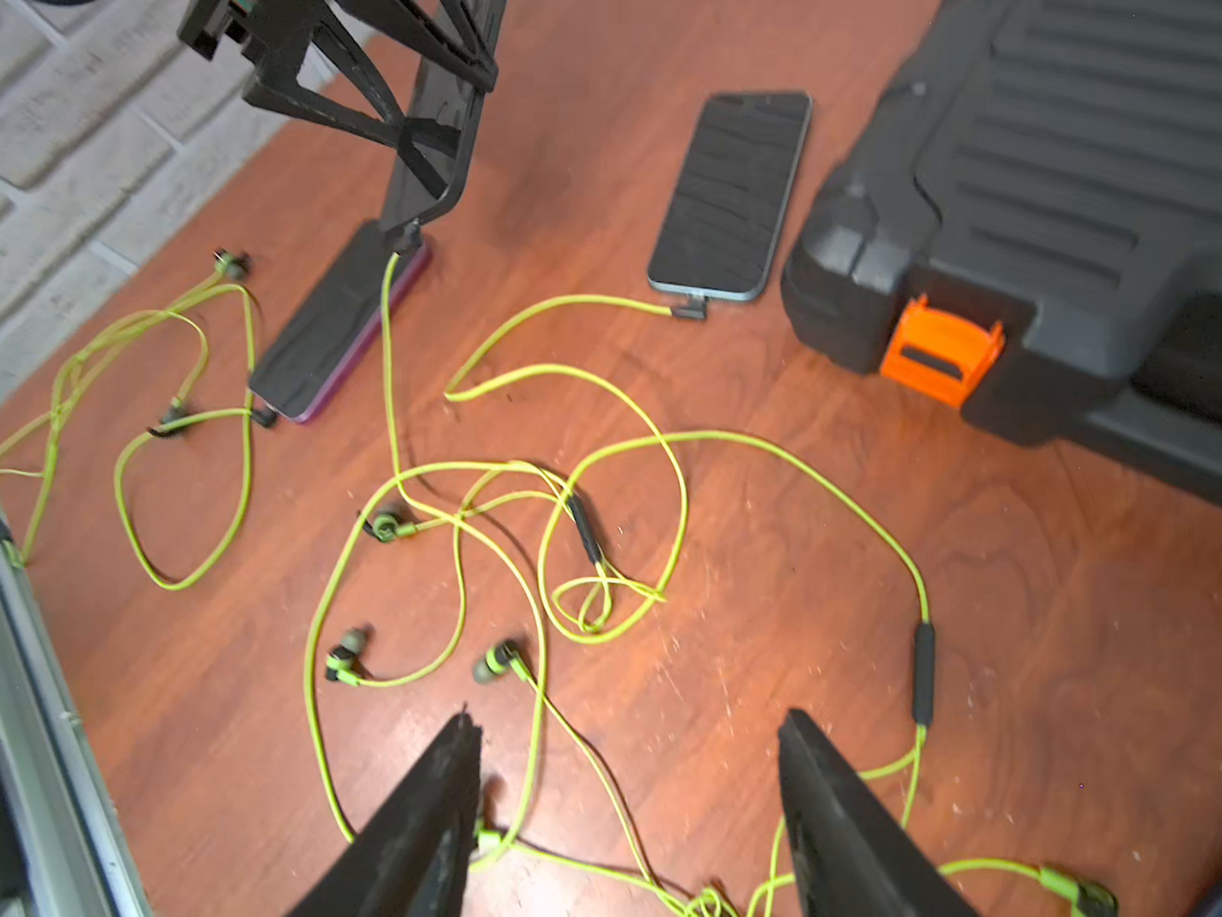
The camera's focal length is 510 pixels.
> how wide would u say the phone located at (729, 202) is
To grasp the phone located at (729, 202), the gripper must open about 6.9 cm.
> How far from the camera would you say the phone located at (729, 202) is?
The camera's distance to the phone located at (729, 202) comes out to 30.5 cm.
